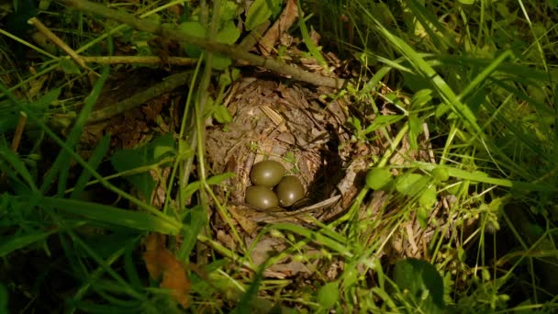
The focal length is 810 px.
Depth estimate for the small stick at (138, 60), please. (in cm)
I'd estimate 67.7 cm.
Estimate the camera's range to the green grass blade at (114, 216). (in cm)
Roughly 57.3 cm.
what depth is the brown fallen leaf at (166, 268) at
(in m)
About 0.555 m.
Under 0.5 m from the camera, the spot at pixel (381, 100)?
no
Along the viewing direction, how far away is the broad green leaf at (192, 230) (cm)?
About 58.5 cm.
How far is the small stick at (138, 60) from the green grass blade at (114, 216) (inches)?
That's roughly 6.4 in.
